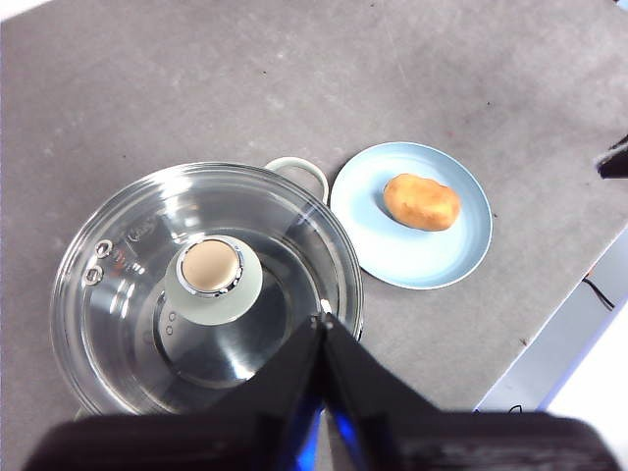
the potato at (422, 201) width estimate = 60 mm.
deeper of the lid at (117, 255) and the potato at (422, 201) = The potato.
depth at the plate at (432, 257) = 539 mm.
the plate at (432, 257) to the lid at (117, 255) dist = 346 mm.
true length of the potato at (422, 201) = 90 mm.
